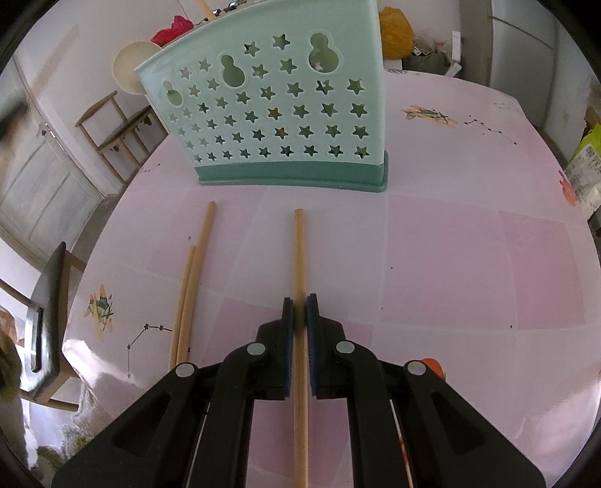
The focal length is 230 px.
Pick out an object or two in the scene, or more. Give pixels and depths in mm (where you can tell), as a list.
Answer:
- pink table [470, 262]: 121 mm
- star-cut holder [278, 124]: 145 mm
- cream plate [129, 69]
- wooden chair [117, 127]: 1150 mm

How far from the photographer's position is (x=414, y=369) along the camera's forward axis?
0.216 feet

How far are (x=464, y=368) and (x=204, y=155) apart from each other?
0.843ft

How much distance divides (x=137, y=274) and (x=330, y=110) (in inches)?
8.38

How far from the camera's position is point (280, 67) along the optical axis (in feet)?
0.344

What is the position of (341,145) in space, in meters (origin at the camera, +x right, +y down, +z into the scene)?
(0.030, -0.071, 0.146)

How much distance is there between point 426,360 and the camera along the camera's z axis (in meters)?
0.100

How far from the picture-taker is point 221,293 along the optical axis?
0.496 feet

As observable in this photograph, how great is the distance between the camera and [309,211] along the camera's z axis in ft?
0.564

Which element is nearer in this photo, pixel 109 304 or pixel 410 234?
pixel 410 234

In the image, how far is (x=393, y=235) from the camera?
14.5 cm

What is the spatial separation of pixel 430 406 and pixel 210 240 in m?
0.180

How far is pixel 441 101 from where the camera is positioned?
0.233 meters

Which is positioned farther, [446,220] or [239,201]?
[239,201]

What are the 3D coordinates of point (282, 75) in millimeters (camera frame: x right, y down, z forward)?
(-9, -103, 109)

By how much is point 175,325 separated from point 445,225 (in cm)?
20.6

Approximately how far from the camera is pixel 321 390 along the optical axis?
0.223ft

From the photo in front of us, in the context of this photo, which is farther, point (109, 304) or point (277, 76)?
point (109, 304)
